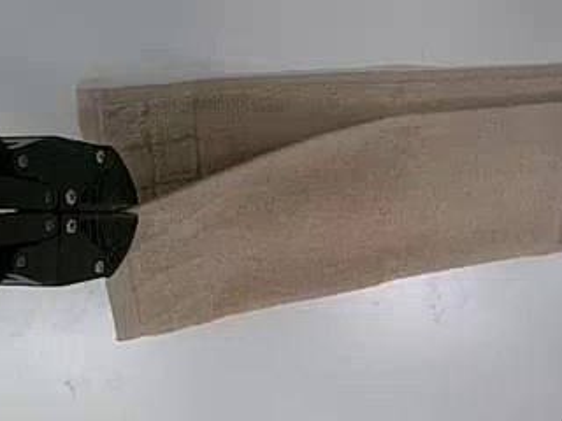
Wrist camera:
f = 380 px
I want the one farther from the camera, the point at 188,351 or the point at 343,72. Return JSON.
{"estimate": "point at 188,351"}
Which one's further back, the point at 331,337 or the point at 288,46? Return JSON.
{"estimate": "point at 331,337"}
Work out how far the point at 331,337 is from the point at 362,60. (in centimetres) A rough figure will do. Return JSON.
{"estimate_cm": 25}
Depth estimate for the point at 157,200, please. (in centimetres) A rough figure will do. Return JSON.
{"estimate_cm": 24}
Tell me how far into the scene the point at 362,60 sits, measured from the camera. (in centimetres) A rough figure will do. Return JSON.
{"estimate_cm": 26}
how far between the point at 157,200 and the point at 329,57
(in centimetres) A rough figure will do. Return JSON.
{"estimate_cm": 15}
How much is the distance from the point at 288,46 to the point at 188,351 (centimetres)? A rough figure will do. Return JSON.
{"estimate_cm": 25}
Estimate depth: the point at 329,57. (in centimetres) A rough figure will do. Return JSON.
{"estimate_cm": 25}
